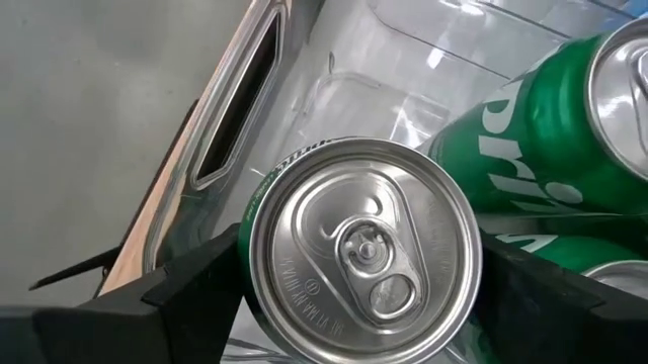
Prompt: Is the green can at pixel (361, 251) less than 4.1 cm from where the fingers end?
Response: yes

